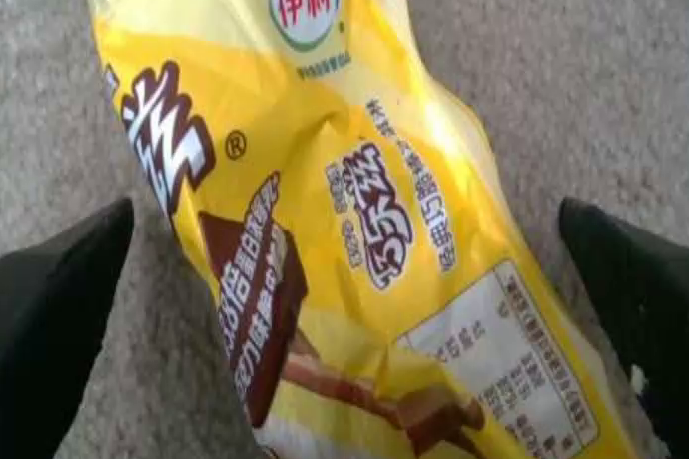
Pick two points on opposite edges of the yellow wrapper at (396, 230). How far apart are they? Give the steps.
True size ≈ 6.8 cm
Edges: (218, 320), (498, 179)
Apparent size = √((498 - 218)² + (320 - 179)²) = 313 px
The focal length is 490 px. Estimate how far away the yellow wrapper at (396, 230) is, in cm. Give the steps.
Depth = focal length × true size / apparent size = 490 × 6.8 / 313 = 10.6 cm
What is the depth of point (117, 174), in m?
0.129
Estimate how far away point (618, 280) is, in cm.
10.0
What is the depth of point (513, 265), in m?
0.109
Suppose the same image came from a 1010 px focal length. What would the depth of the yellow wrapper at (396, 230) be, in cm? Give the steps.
Depth = focal length × true size / apparent size = 1010 × 6.8 / 313 = 21.9 cm
